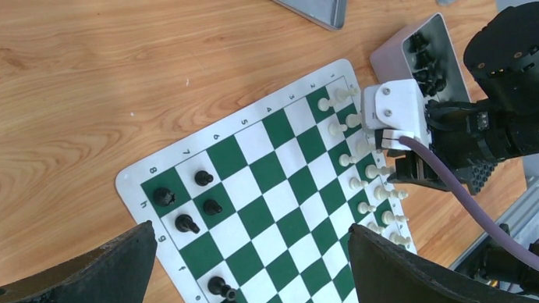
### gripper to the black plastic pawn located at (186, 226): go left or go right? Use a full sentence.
The side of the gripper that the black plastic pawn located at (186, 226) is on is the left.

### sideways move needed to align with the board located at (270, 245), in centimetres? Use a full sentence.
The off-center distance of the board located at (270, 245) from the gripper centerline is 1.9 centimetres to the right.

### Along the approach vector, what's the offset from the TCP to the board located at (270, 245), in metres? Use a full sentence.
The board located at (270, 245) lies ahead of the gripper tips, along the gripper axis, by 0.114 metres.

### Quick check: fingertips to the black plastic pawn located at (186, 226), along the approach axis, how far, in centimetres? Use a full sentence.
Along where the gripper points, the separation between its tips and the black plastic pawn located at (186, 226) is 9.4 centimetres.

